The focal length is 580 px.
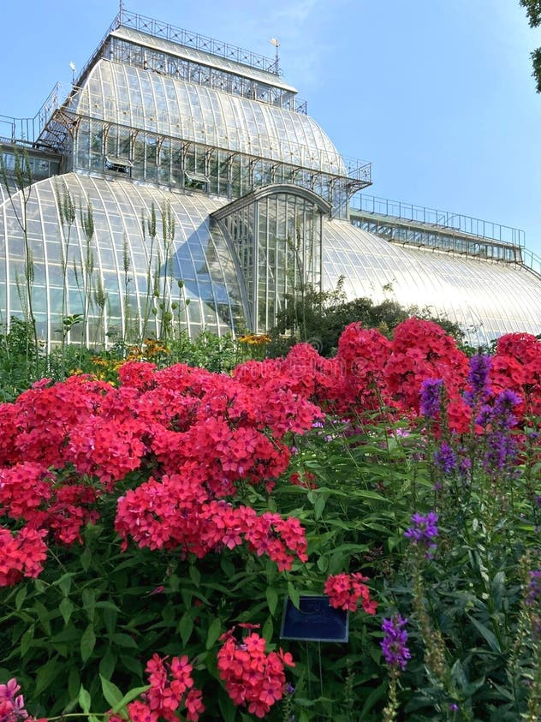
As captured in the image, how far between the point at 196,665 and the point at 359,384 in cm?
199

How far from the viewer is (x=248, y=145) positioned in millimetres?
30093

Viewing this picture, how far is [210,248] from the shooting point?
21.9 metres

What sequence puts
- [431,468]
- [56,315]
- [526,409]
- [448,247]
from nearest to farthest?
1. [431,468]
2. [526,409]
3. [56,315]
4. [448,247]

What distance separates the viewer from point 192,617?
2.42 metres

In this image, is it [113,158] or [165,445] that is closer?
[165,445]

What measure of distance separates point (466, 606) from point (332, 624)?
549 mm

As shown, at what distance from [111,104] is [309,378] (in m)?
27.1

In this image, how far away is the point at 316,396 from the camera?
3995mm

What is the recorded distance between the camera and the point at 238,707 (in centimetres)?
248

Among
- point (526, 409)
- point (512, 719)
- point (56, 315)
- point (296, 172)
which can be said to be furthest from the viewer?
point (296, 172)

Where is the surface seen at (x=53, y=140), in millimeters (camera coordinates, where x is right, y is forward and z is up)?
(-10227, 27049, 10409)

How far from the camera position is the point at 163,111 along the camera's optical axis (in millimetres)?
28181

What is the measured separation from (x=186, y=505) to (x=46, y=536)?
3.32ft

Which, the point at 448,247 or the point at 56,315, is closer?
the point at 56,315

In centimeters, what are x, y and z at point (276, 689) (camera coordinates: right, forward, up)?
(2, 208, -118)

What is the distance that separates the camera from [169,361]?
9.22 m

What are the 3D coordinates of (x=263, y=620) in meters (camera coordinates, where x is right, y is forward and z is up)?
(-0.03, 2.63, -1.18)

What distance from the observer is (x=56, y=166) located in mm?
26451

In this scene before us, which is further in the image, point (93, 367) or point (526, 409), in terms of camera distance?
point (93, 367)

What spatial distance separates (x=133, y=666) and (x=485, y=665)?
1375 millimetres

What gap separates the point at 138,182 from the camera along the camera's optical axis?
981 inches

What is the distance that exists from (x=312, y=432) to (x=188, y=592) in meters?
1.56
